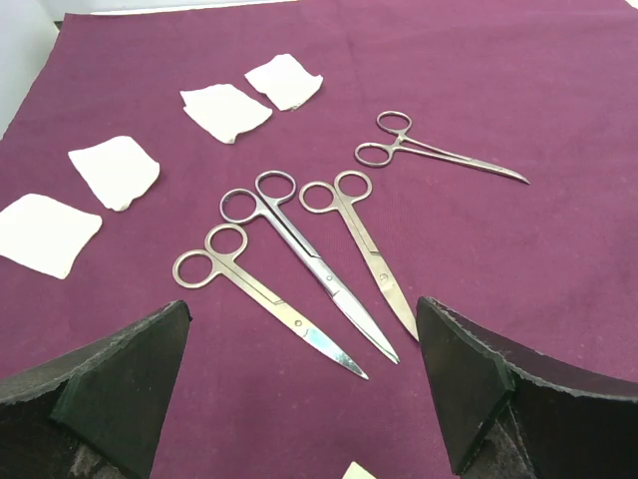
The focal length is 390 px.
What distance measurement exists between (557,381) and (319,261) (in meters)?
0.173

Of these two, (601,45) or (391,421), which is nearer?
(391,421)

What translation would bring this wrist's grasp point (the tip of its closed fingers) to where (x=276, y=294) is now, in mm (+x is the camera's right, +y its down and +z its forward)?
(-21, 6, 82)

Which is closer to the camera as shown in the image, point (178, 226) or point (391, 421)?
point (391, 421)

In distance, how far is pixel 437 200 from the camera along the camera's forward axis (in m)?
0.267

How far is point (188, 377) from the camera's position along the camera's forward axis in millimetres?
204

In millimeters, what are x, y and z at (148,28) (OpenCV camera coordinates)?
(-190, -229, 411)

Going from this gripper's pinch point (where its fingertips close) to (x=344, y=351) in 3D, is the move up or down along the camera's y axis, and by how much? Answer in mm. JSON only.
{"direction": "down", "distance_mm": 34}

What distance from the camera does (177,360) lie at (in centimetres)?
13.5

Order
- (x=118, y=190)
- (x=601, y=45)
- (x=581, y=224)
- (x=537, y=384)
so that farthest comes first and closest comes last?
(x=601, y=45)
(x=118, y=190)
(x=581, y=224)
(x=537, y=384)

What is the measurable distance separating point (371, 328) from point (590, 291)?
0.130m

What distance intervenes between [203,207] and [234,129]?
0.257 ft

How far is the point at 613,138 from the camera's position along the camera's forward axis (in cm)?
29.4

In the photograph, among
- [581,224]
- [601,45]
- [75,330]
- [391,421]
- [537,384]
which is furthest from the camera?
[601,45]

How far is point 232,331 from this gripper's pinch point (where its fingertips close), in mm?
86

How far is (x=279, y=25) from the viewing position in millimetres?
403

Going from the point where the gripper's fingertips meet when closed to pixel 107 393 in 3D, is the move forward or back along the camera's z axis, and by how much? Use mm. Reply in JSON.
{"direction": "back", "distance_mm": 58}

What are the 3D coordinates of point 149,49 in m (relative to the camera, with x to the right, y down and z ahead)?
(-0.178, -0.195, 0.388)

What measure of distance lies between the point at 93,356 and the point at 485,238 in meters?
0.224

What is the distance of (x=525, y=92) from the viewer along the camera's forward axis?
12.94 inches

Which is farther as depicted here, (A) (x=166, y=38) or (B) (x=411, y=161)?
(A) (x=166, y=38)

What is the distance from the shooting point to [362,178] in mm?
281

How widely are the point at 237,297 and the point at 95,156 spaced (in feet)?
0.581

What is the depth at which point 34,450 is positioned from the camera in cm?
6.7

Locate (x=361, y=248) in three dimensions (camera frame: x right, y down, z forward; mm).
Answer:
(23, 4, 245)

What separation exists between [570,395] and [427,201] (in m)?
0.213

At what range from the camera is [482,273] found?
232 millimetres
